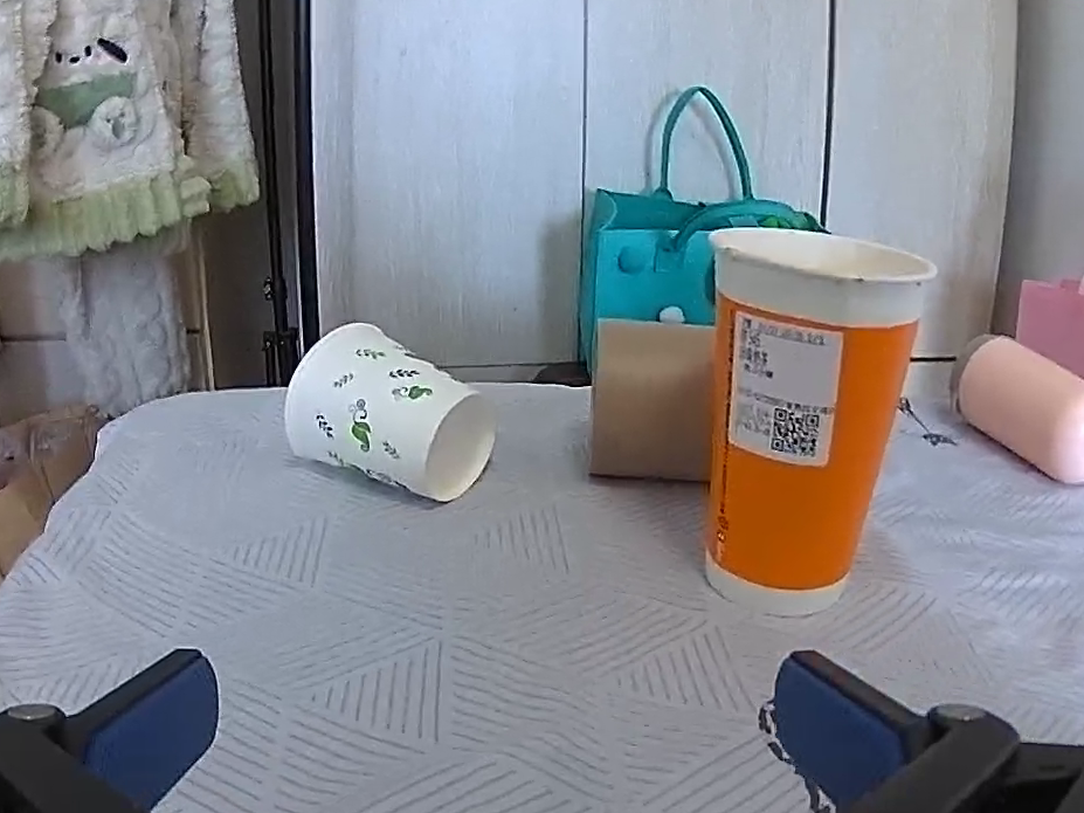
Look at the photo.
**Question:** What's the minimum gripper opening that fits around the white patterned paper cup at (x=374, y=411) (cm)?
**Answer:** It's about 6.0 cm across.

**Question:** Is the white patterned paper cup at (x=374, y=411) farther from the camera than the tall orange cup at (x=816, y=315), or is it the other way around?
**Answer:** The white patterned paper cup is farther.

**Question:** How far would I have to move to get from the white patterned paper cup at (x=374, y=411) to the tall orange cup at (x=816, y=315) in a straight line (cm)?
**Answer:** Roughly 20.2 cm in a straight line.

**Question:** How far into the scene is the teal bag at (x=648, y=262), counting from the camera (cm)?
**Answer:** Maybe 94.2 cm.

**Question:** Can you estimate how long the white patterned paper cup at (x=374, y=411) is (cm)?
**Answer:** Best guess, 9.9 cm.

